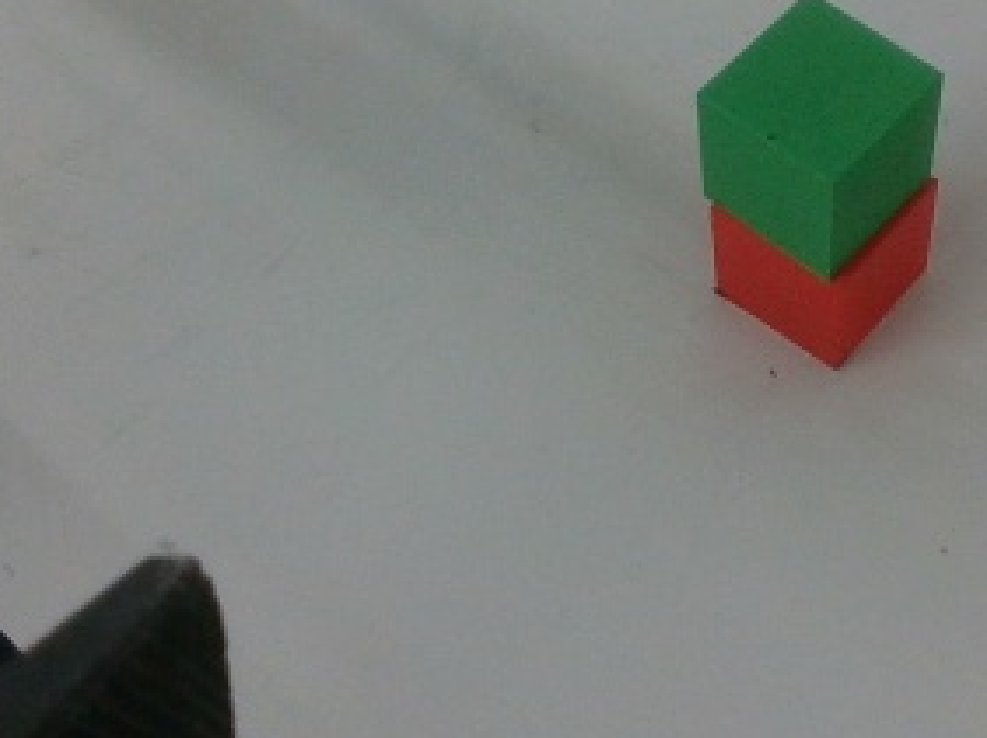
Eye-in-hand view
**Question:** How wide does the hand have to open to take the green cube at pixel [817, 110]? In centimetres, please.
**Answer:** around 6.5 cm

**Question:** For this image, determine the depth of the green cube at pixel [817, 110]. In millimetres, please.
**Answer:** around 432 mm

